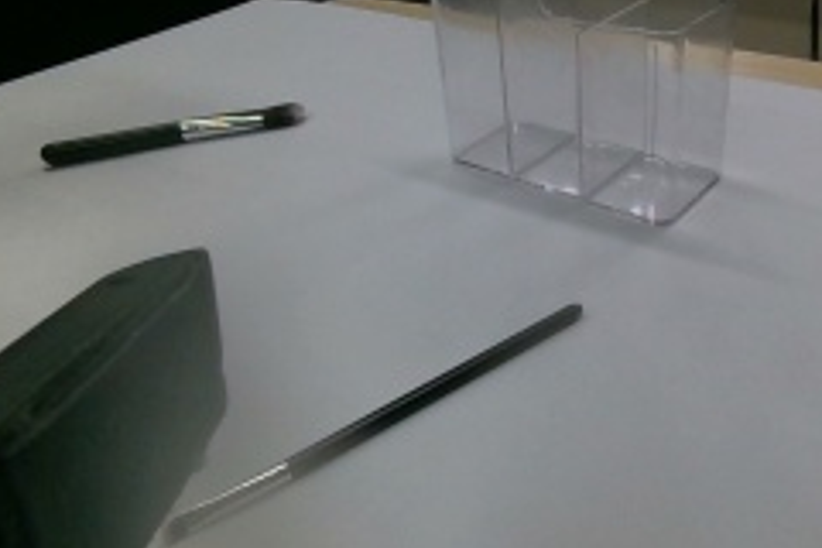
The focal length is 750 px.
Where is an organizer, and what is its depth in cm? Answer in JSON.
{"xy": [580, 25], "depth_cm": 29.5}
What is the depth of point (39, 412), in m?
0.058
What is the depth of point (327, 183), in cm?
37.7
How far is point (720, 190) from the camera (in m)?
0.345
